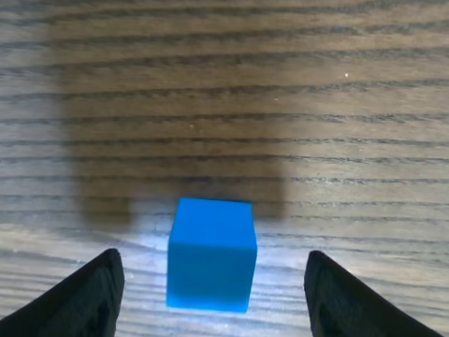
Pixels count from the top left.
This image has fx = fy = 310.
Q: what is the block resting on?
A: a wooden surface
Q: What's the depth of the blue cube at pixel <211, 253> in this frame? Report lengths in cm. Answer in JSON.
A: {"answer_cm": 9.1}
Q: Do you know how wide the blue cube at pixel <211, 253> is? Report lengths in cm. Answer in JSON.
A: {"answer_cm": 2.7}
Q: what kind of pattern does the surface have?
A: it has dark wood grain lines running roughly side to side.
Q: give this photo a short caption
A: blue block between gripper fingers
